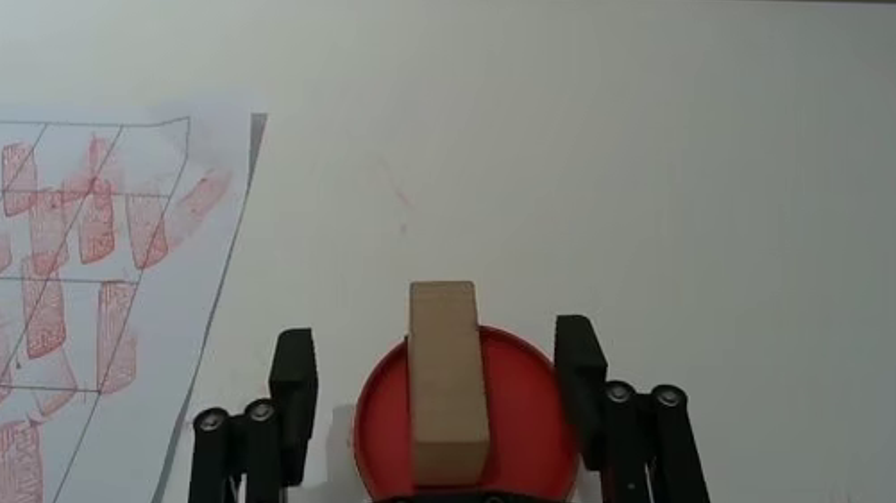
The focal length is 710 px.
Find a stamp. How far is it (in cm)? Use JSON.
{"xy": [446, 380], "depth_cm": 16.2}
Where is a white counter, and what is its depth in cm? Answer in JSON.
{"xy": [687, 147], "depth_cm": 28.5}
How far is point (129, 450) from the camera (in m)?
0.209
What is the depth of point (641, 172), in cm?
27.7
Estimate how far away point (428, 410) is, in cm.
15.8
